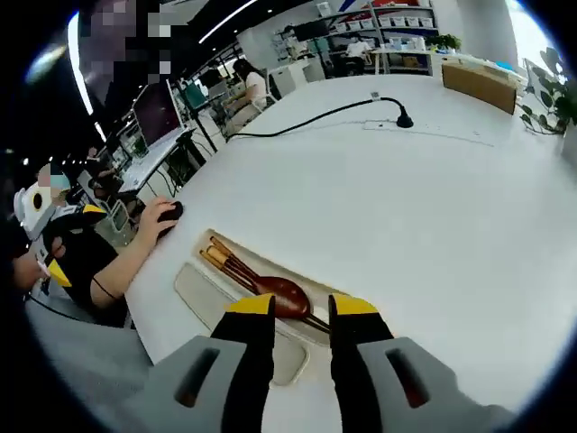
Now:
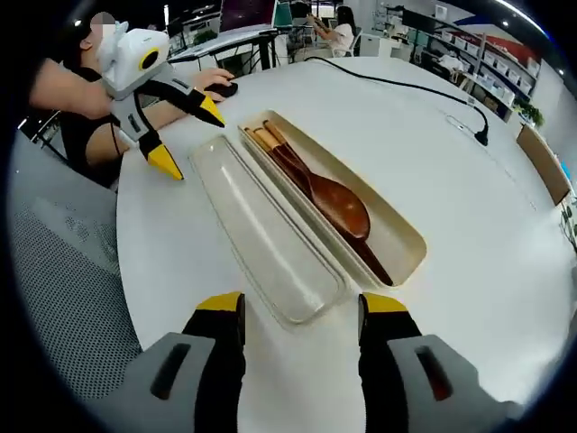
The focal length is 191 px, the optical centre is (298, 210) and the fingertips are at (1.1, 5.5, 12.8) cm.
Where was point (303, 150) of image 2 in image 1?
[246, 256]
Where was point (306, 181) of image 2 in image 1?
[256, 284]
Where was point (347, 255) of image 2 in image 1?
[302, 327]
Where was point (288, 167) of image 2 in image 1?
[240, 276]
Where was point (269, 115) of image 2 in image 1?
[211, 233]
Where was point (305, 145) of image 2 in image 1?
[245, 252]
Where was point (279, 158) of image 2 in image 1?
[232, 270]
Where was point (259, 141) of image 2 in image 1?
[212, 260]
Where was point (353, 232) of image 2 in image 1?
[300, 309]
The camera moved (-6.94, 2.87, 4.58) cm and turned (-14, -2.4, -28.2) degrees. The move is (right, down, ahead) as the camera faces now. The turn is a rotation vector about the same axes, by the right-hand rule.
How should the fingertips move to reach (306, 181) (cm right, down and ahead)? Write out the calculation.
In image 1: (256, 284)
Lens distortion: too large to triangulate
Depth by eye ≈ 16.8 cm
Right of the camera = (x - centre x) * depth / focal length = (306 - 298) * 16.8 / 191 = 0.7 cm
Down from the camera = (y - centre y) * depth / focal length = (181 - 210) * 16.8 / 191 = -2.6 cm
Offset = (right, down, depth) - fingertips = (0.7, -2.6, 16.8) - (1.1, 5.5, 12.8) = (-0.4, -8.1, 4.0) cm
If I closed now, would that point be between the fingertips? no
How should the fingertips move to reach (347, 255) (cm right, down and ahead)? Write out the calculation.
In image 1: (302, 327)
Lens distortion: too large to triangulate
Depth by eye ≈ 13.6 cm
Right of the camera ≈ 3.7 cm
Down from the camera ≈ 3.3 cm
Offset = (right, down, depth) - fingertips = (3.7, 3.3, 13.6) - (1.1, 5.5, 12.8) = (2.6, -2.2, 0.8) cm
If I closed now, would that point be between the fingertips? no
